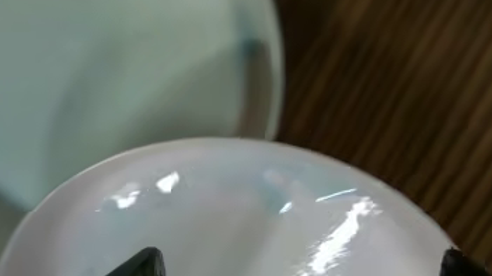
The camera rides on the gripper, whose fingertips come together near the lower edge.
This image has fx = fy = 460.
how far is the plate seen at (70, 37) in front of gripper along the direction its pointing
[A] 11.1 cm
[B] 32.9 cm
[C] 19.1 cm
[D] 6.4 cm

A

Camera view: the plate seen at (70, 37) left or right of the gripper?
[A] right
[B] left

B

